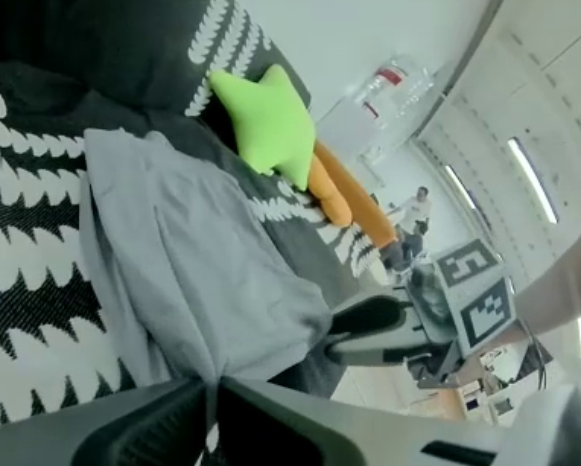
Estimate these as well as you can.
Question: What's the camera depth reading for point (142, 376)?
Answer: around 91 millimeters

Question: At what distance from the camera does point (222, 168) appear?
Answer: around 378 millimeters

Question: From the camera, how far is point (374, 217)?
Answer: around 970 millimeters

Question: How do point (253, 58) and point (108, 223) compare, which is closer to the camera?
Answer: point (108, 223)

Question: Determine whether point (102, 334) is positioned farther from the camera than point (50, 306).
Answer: yes

